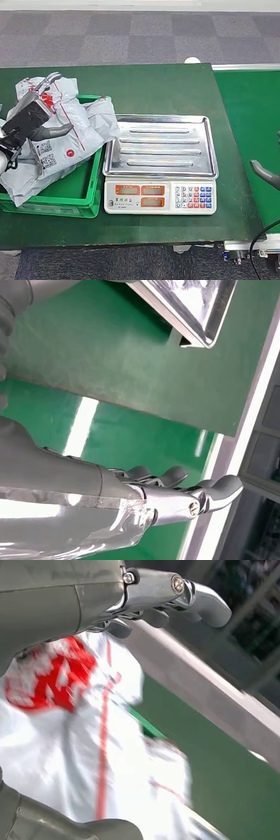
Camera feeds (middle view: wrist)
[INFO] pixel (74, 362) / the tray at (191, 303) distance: 0.16 m
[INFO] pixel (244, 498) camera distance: 2.36 m
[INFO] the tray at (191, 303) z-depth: 0.31 m
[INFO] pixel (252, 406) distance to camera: 2.31 m
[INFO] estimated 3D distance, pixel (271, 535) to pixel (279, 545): 0.10 m
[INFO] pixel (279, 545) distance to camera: 2.22 m
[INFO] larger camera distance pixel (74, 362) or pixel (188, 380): Pixel (188, 380)
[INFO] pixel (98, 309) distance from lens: 0.32 m
